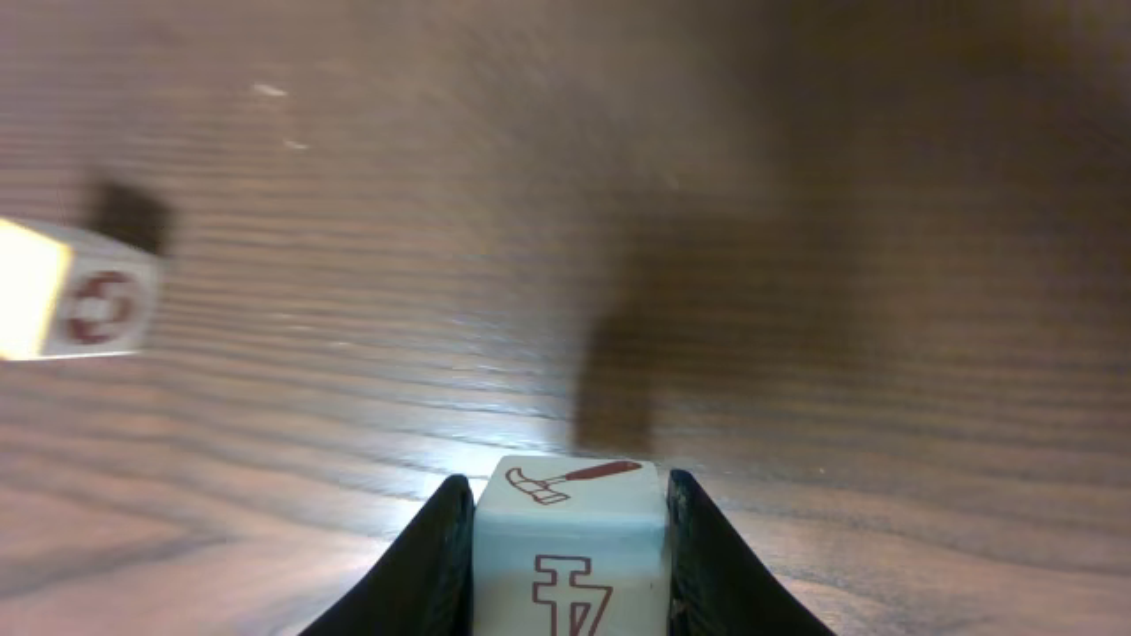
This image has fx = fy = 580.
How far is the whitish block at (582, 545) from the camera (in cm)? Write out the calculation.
Actual size ≈ 2.7 cm
Edge pixels: (474, 545), (667, 545)
Size in pixels = 667 - 474 = 193 px
Depth = focal length · actual size / size in pixels = 580 · 2.7 / 193 = 8.1 cm
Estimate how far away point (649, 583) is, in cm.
8.1
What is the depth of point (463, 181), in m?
0.155
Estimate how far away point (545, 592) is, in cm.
8.1
